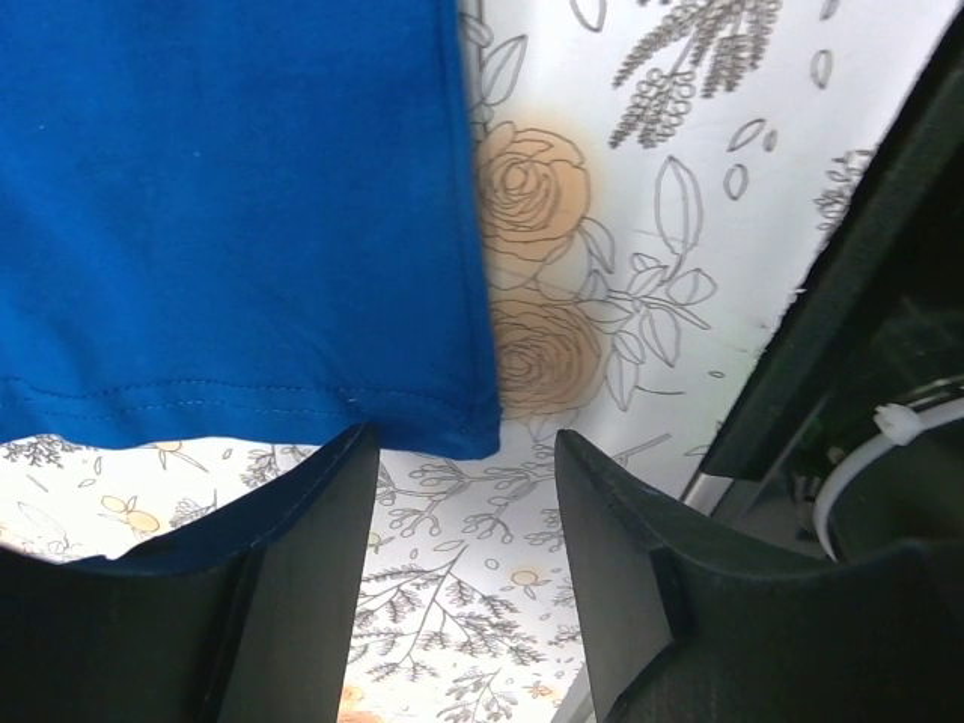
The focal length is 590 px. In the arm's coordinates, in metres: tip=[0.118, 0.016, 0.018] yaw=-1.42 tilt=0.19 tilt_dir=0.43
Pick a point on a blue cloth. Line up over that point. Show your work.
Blue cloth: pixel (238, 234)
Going straight down, the gripper lands at: (465, 429)
Error right in the picture ≈ -0.046 m
Error up in the picture ≈ 0.054 m
Picture right, in the arm's axes = (cos(yaw), sin(yaw)) = (cos(-1.42), sin(-1.42)) = (0.150, -0.989)
Picture up, in the arm's axes = (-sin(yaw), cos(yaw)) = (0.989, 0.150)
Move = error right × picture right + error up × picture up = -0.046 × (0.150, -0.989) + 0.054 × (0.989, 0.150) = (0.047, 0.054) m
New position = tip + move = (0.118, 0.016) + (0.047, 0.054) = (0.165, 0.070) m
Length of the move = √(0.047² + 0.054²) = 0.072 m
Lined up to begin with (within 0.02 m)? 0.072 ≥ 0.02, so no
